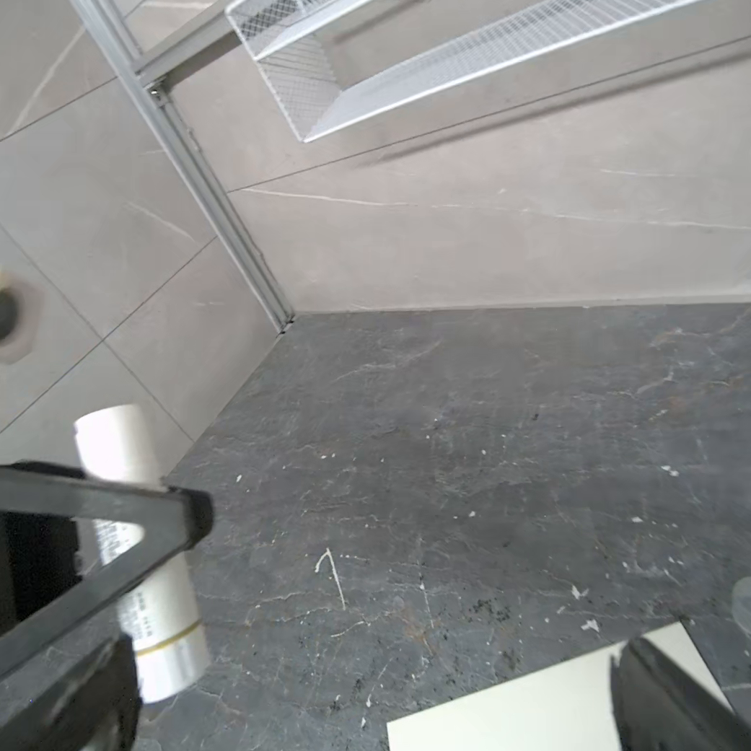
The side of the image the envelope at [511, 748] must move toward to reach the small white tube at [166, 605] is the left.
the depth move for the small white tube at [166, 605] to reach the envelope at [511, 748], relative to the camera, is farther
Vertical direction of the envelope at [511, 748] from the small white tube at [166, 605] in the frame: down
